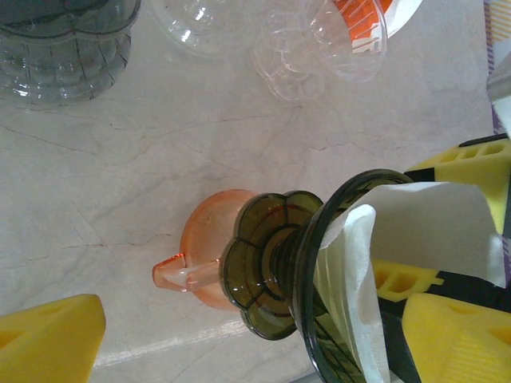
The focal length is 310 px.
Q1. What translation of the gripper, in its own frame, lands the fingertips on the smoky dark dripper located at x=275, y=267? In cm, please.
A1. right: 1.4, then down: 5.0, then forward: 8.0

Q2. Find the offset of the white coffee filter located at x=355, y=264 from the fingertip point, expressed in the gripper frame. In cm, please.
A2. right: 3.4, then up: 0.5, then forward: 1.6

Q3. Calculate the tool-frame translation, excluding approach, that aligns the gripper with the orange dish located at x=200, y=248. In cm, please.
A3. left: 4.2, then down: 8.5

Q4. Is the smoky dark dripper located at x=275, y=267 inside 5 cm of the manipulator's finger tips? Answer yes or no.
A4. No.

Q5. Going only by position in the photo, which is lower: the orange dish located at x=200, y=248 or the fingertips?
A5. The fingertips.

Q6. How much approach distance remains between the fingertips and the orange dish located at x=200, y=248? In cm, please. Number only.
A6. 14.8

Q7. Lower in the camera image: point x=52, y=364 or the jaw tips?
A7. Point x=52, y=364.

